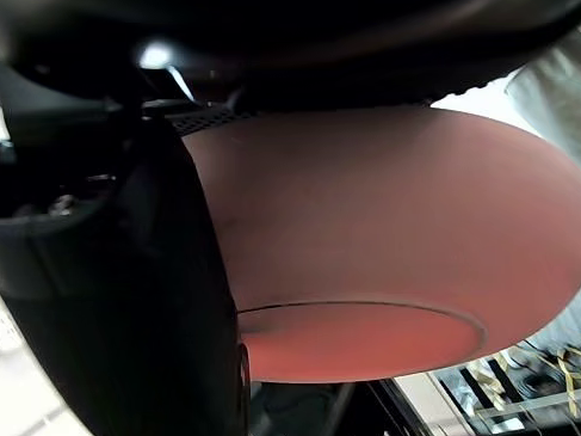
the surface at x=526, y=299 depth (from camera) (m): 0.100
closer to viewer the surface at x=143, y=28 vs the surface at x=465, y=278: surface at x=143, y=28
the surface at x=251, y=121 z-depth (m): 0.076
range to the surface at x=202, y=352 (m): 0.063
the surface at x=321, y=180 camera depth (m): 0.078
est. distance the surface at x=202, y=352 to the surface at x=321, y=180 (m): 0.042
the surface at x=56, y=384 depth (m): 0.056
